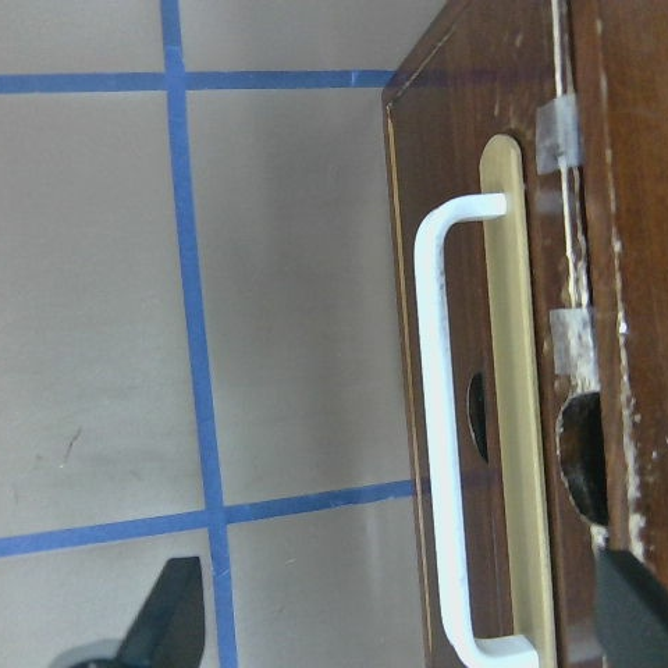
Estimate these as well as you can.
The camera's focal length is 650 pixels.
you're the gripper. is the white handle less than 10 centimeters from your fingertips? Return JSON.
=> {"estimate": true}
